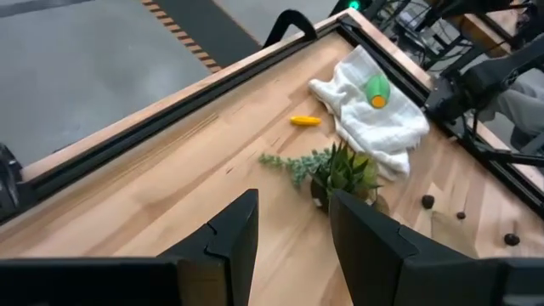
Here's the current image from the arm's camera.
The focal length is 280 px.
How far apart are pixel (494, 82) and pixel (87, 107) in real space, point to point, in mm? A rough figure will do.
1591
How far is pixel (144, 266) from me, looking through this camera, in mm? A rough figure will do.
34
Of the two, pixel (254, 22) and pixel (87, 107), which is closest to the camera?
pixel (87, 107)
